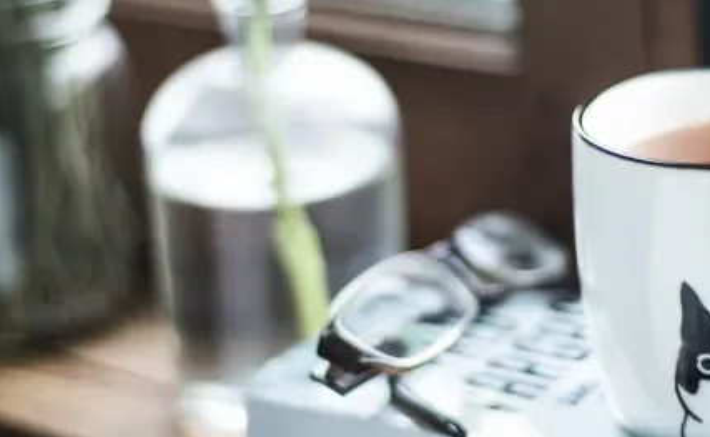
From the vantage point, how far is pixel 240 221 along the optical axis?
0.80 m

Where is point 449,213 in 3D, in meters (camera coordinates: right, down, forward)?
(0.05, 0.00, 0.90)

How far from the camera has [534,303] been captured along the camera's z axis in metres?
0.76

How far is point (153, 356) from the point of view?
2.91ft

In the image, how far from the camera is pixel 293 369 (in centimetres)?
72

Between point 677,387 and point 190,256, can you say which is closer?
point 677,387

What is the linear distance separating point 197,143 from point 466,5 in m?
0.15

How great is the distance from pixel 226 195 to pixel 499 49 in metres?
0.15

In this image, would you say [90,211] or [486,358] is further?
[90,211]

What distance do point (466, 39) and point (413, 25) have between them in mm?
33

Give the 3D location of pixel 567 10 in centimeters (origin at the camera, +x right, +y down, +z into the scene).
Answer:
(9, -9, 79)

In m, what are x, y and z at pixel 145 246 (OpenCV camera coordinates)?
(-0.11, 0.02, 0.99)

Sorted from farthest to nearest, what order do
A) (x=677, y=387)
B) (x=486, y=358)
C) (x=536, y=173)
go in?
1. (x=536, y=173)
2. (x=486, y=358)
3. (x=677, y=387)

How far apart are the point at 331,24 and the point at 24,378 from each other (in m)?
0.23

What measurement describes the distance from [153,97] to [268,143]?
22 centimetres

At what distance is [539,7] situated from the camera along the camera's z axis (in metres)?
0.80

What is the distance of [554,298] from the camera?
76 centimetres

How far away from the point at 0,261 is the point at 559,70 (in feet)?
0.94

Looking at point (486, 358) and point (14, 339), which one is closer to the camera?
point (486, 358)

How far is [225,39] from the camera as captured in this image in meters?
0.96

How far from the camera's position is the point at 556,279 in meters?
0.77

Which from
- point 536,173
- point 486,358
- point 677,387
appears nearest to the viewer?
point 677,387

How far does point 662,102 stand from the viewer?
26.1 inches
